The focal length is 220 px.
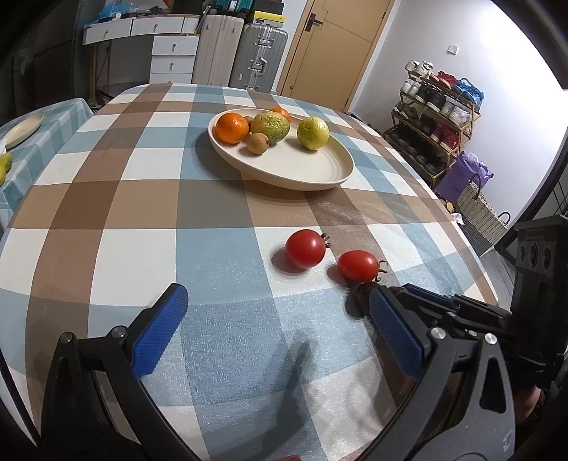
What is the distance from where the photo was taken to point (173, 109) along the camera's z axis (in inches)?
12.29

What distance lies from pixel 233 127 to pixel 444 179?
1.546 meters

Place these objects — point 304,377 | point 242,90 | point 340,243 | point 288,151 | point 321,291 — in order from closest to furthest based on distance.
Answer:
point 304,377 < point 321,291 < point 340,243 < point 288,151 < point 242,90

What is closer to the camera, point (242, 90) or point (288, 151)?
point (288, 151)

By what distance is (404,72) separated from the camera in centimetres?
156.1

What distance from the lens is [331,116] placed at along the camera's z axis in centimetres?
52.5

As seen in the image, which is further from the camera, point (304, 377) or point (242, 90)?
point (242, 90)

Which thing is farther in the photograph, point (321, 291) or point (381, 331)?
point (321, 291)

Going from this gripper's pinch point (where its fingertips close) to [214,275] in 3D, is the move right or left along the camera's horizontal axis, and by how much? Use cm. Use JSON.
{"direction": "left", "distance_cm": 4.4}

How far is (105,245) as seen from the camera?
0.420 feet

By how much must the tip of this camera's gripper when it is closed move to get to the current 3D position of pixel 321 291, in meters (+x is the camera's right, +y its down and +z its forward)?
(0.033, 0.019, 0.030)

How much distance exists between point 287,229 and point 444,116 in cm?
165.6

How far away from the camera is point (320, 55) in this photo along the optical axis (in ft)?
5.901

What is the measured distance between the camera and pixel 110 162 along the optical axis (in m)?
0.187

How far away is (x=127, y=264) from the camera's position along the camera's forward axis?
126 mm

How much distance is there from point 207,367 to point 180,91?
0.504m

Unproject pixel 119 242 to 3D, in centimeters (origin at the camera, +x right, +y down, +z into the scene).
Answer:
(-12.1, 1.6, 13.4)

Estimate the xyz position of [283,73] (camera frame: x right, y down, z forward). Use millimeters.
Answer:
(54, -1552, 1911)

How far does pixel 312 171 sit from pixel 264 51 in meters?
1.587

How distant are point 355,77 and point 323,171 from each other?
101.63 inches

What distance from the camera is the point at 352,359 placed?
126mm

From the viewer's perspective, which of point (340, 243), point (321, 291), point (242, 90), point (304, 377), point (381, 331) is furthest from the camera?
point (242, 90)

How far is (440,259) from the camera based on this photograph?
24.1 cm

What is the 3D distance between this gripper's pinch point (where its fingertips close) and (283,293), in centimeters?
2.7

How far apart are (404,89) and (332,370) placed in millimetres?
1946

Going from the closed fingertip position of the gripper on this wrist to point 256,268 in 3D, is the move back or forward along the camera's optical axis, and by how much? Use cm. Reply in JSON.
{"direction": "forward", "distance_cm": 2.8}

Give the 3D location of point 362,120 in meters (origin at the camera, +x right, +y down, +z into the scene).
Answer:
(1.002, -1.209, 2.263)
